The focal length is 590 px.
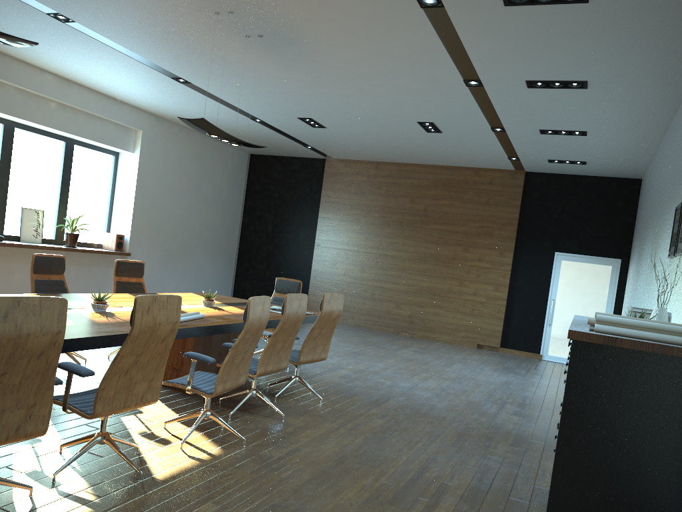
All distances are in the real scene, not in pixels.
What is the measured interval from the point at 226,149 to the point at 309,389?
29.2 feet

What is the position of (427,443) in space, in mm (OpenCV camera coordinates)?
(741, 1377, 5069)

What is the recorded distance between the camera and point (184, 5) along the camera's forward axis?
18.9ft

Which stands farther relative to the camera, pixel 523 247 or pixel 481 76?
pixel 523 247

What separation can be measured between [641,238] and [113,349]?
8.03 m

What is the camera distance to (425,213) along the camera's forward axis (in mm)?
12644

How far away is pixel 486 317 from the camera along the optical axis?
12125mm

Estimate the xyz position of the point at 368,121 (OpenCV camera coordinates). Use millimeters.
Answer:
(443, -2597, 9452)

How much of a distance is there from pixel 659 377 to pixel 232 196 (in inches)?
465

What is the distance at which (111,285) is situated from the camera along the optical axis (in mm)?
11039

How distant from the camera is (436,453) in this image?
190 inches

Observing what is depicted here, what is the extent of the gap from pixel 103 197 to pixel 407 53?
713 centimetres

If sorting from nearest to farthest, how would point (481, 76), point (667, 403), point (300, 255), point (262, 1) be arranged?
point (667, 403)
point (262, 1)
point (481, 76)
point (300, 255)

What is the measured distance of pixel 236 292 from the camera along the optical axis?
14543 mm

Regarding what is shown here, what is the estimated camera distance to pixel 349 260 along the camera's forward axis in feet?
43.6

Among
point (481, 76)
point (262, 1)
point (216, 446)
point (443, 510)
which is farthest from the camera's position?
point (481, 76)

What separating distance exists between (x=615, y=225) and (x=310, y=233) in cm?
647

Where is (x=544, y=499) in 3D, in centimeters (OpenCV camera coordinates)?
(142, 151, 411)

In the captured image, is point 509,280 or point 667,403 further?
point 509,280

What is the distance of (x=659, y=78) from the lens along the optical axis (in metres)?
5.99

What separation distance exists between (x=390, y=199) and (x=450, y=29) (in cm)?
748

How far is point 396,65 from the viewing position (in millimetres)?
6642

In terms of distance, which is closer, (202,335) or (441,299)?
(202,335)
